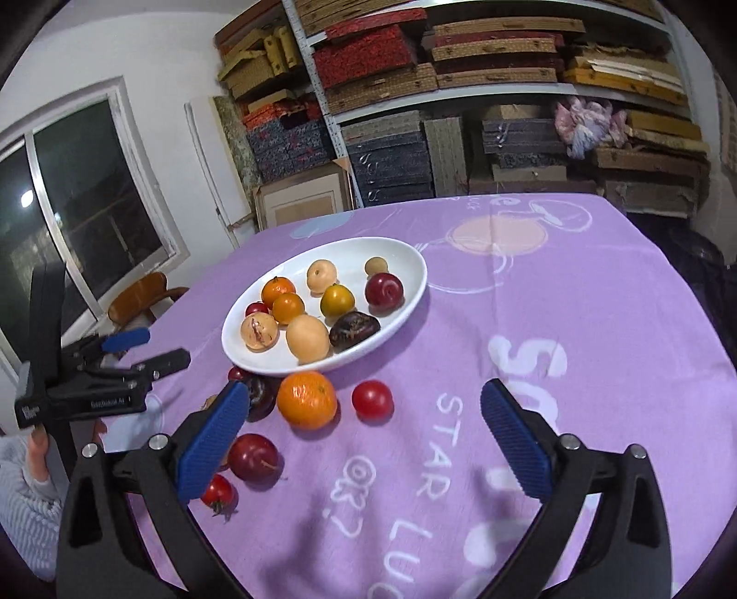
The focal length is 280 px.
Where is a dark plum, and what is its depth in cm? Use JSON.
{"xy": [254, 457], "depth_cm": 17.1}
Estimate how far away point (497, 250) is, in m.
0.36
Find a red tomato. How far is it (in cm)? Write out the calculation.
Position in the image: (372, 400)
Edge pixels: (353, 407), (393, 397)
Size in pixels = sqrt((393 - 353)^2 + (407 - 397)^2) = 41 px
Physical size: about 3.0 cm
Depth = focal length * physical size / size in pixels = 280 * 3.0 / 41 = 20.5 cm
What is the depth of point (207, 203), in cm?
134.2
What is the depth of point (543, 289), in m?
0.27
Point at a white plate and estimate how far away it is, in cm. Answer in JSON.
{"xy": [406, 258], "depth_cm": 34.7}
